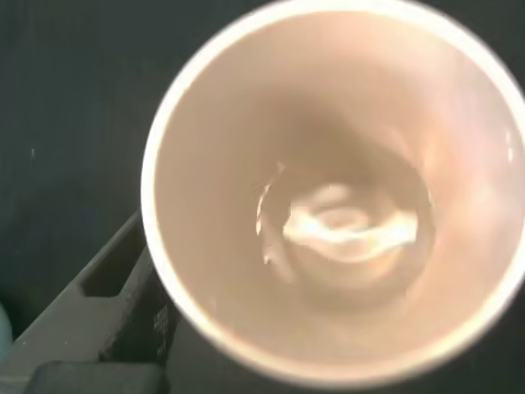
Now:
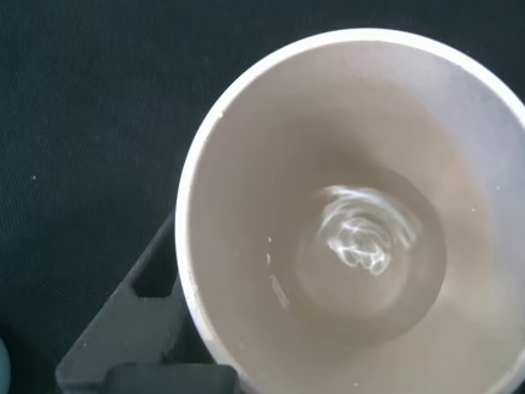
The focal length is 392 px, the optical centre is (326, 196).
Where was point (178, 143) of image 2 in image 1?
hidden
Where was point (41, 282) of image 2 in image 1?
[39, 255]
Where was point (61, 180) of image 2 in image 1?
[59, 156]
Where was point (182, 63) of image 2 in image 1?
[177, 42]
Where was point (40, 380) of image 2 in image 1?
hidden
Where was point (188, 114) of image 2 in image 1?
hidden
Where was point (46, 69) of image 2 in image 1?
[44, 47]
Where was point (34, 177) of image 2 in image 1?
[32, 153]
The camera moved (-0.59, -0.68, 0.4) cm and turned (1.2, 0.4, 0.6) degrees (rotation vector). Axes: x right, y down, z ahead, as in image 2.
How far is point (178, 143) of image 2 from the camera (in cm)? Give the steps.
In image 1: hidden, so can't triangulate
Depth ≈ 19.6 cm
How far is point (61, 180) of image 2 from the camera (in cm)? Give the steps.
In image 1: (59, 156)
Lens distortion: small
Without the rotation = (59, 156) rotated by (-1.2, -0.4, -0.6) degrees = (55, 167)
Shift in y = 167 - 180 = -13 px
Pixels from centre = 167 - 196 = -29 px
Depth = (focal length * move down - pixels from centre * move ahead) / shift = (392 * (-0.68) - (-29) * 0.4) / (-13) = (-266.56 - (-11.6)) / (-13) = -254.96 / (-13) = 19.6 cm
